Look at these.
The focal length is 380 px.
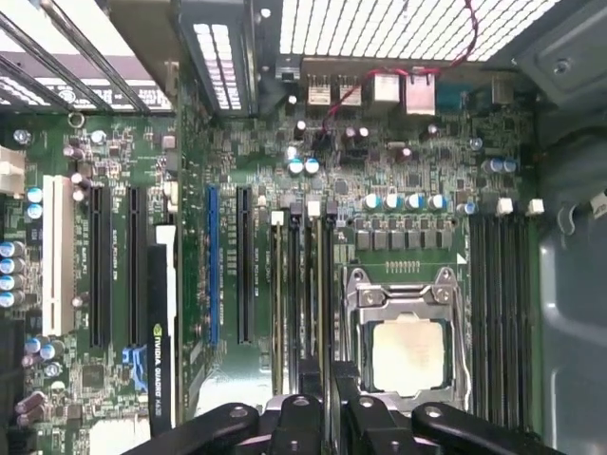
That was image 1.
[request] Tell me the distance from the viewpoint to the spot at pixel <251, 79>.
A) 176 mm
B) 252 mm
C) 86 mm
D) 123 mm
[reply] A) 176 mm
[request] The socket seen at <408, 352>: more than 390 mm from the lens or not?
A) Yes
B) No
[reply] B) No
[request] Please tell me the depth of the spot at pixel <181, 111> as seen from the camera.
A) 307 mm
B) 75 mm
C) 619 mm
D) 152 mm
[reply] D) 152 mm
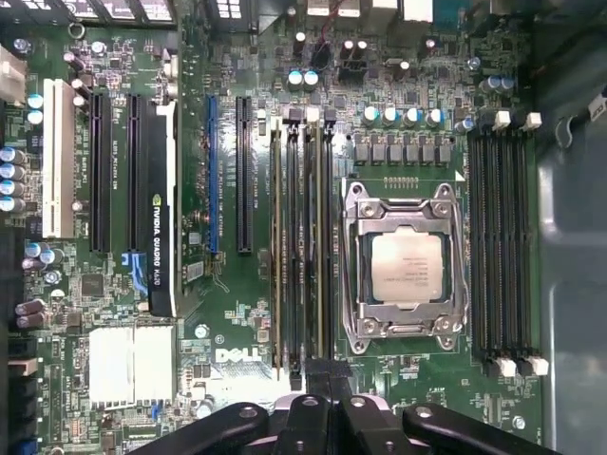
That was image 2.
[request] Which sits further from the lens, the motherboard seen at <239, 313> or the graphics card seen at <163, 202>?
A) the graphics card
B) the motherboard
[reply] B) the motherboard
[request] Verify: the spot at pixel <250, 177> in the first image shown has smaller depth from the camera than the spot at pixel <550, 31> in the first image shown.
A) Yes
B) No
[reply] B) No
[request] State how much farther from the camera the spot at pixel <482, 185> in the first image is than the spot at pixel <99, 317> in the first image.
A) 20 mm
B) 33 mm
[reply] B) 33 mm
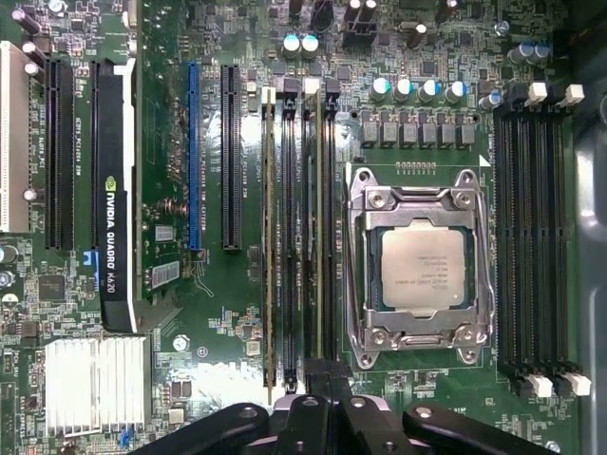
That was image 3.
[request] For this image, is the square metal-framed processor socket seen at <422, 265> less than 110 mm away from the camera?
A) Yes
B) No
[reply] B) No
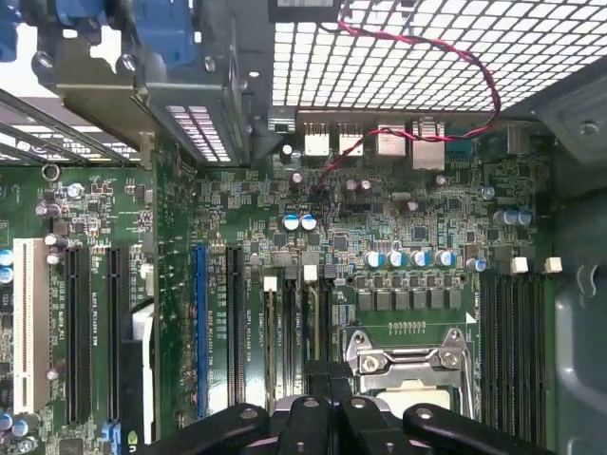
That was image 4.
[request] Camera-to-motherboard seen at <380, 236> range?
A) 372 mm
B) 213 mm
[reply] B) 213 mm
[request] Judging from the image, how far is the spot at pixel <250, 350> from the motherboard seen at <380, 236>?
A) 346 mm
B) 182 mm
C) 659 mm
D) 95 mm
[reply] D) 95 mm
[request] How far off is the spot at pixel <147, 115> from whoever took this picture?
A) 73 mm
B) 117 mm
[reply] B) 117 mm
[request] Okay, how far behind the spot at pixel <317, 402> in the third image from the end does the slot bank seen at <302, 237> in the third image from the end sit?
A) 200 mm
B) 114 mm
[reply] B) 114 mm
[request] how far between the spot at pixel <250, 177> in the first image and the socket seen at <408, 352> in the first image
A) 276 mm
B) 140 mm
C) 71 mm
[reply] B) 140 mm
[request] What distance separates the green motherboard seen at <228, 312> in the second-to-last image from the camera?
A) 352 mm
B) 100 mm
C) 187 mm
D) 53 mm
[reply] C) 187 mm
